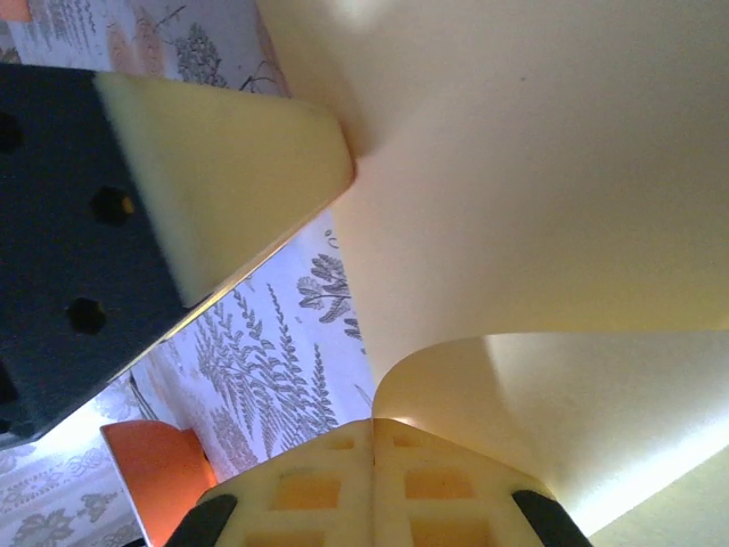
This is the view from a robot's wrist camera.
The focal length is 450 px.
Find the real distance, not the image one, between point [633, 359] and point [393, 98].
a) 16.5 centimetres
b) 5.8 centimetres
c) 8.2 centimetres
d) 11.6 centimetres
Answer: b) 5.8 centimetres
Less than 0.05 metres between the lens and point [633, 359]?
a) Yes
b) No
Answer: b) No
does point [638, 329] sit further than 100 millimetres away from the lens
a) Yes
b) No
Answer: b) No
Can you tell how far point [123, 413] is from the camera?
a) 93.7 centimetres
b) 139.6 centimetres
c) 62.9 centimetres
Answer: c) 62.9 centimetres
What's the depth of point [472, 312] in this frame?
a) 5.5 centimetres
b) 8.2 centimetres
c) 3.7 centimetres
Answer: b) 8.2 centimetres
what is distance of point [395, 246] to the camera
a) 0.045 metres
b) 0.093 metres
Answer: b) 0.093 metres
